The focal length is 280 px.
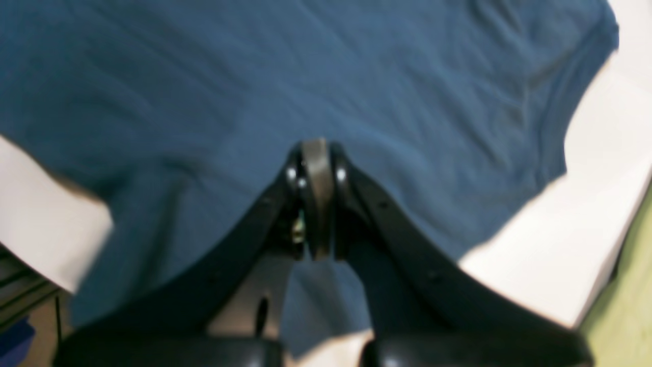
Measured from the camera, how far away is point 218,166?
0.173 m

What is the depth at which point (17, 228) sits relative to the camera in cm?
14.9

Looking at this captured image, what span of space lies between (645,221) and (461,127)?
0.711ft

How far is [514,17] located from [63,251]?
350 millimetres

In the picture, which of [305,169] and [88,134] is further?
[88,134]

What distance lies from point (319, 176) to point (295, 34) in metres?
0.135

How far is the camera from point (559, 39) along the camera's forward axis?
228 mm

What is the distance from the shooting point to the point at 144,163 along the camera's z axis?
162 millimetres

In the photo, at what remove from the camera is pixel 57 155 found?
15.3cm

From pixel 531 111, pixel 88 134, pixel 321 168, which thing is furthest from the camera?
pixel 531 111

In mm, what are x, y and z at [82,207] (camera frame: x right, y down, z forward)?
(-138, 14, 157)

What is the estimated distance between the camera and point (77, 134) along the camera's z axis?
0.511 feet

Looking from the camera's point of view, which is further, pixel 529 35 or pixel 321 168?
pixel 529 35

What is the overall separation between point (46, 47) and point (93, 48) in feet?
0.077

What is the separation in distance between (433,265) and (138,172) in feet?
0.552

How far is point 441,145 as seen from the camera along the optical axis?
20.8 cm

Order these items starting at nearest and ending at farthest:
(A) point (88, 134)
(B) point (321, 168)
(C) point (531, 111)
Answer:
1. (B) point (321, 168)
2. (A) point (88, 134)
3. (C) point (531, 111)

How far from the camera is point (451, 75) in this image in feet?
0.688

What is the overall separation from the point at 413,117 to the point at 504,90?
0.082m

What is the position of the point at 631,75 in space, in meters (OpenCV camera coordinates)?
(0.278, -0.098, 0.248)

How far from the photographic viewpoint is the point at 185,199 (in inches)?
6.63

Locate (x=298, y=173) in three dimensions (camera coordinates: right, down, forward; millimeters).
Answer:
(-10, -4, 97)

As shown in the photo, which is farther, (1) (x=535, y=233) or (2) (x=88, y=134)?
(1) (x=535, y=233)
